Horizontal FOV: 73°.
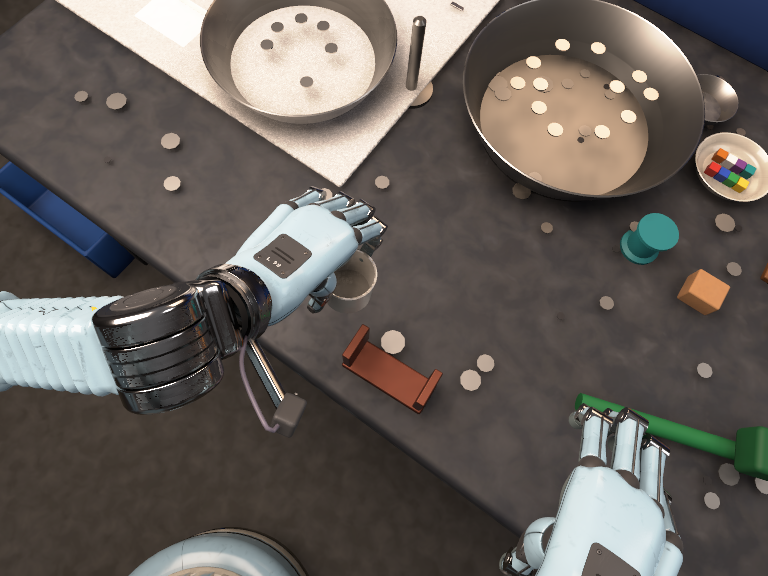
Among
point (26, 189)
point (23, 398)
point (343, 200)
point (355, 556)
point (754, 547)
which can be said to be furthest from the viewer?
point (26, 189)

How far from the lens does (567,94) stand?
90.7 centimetres

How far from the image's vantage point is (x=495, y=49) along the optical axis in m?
0.882

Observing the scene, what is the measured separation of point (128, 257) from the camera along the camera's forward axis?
153.2 cm

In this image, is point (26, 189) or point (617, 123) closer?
point (617, 123)

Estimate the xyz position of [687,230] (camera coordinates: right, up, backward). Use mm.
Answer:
(490, 93, -837)

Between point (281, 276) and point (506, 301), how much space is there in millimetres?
456

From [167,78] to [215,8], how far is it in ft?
0.467

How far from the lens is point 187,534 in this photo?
52.31 inches

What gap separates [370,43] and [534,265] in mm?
488

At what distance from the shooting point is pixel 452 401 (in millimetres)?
733

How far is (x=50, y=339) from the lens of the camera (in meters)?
0.355

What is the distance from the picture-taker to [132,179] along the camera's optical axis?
826 millimetres

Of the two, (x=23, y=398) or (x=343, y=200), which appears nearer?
(x=343, y=200)

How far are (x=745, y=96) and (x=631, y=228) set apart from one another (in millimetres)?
372

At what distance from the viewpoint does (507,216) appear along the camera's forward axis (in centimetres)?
83.2

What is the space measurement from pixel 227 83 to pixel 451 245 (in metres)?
0.453

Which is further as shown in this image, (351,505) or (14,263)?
(14,263)

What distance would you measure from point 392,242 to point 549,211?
261mm

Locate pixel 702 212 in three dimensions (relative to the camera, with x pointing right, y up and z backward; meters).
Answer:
(0.522, 0.124, -0.849)

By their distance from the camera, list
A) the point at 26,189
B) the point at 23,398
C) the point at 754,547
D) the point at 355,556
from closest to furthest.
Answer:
the point at 754,547, the point at 355,556, the point at 23,398, the point at 26,189

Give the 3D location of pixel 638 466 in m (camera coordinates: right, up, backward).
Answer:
(0.178, -0.125, -0.363)

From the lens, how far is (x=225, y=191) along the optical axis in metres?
0.826
